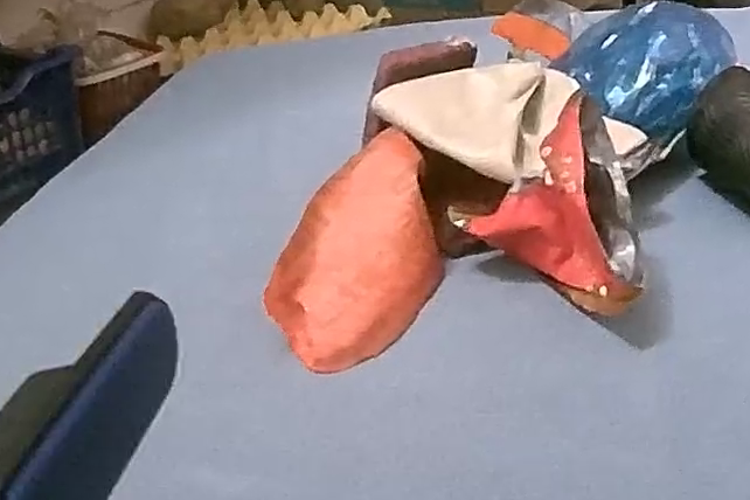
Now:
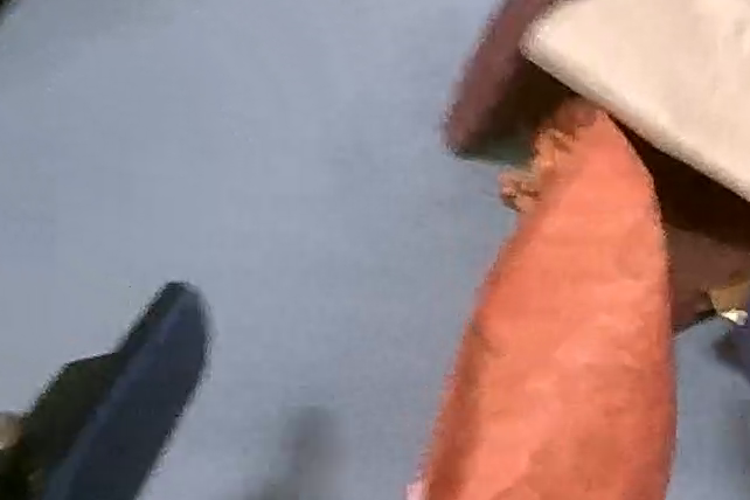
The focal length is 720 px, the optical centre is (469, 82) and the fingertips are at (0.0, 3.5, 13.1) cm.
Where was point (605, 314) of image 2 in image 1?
[380, 210]
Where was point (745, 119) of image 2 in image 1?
[473, 129]
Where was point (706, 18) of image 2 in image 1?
[471, 87]
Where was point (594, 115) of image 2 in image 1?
[392, 130]
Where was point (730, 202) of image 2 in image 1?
[465, 171]
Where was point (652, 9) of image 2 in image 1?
[441, 85]
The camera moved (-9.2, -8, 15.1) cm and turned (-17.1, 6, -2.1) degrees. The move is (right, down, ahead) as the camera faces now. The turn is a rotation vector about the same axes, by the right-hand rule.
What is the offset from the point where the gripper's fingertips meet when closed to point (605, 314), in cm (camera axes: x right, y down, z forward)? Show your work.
In image 1: (380, 210)
Lens distortion: small
Without the rotation = (380, 210) rotated by (17.1, -6, 2.1) degrees = (302, -11)
Parallax in y = -11 − 314 = -325 px
Pixels from centre = -11 − 82 = -93 px
Depth = (focal length × move down − pixels from centre × move ahead) ÷ parallax = (720 × (-8) − (-93) × 15.1) ÷ (-325) = (-5760 − (-1404.3)) ÷ (-325) = -4355.7 ÷ (-325) = 13.4 cm
Right of the camera ≈ 2.7 cm
Down from the camera ≈ 4.5 cm
Offset = (right, down, depth) − fingertips = (2.7, 4.5, 13.4) − (0.0, 3.5, 13.1) = (2.7, 1.0, 0.3) cm
Would closing now pinch that exact spot? maybe
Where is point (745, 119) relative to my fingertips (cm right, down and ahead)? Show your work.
In image 1: (473, 129)
Lens distortion: small
Without the rotation = (473, 129) rotated by (17.1, -6, 2.1) degrees = (398, -91)
Parallax in x = 398 − 745 = -347 px
Pixels from centre = 398 − 469 = -71 px
Depth = (focal length × move right − pixels from centre × move ahead) ÷ parallax = (720 × (-9.2) − (-71) × 15.1) ÷ (-347) = (-6624 − (-1072.1)) ÷ (-347) = -5551.9 ÷ (-347) = 16.0 cm
Right of the camera ≈ 6.5 cm
Down from the camera ≈ 0.9 cm
Offset = (right, down, depth) − fingertips = (6.5, 0.9, 16.0) − (0.0, 3.5, 13.1) = (6.5, -2.6, 2.9) cm
Would closing now pinch that exact spot? no
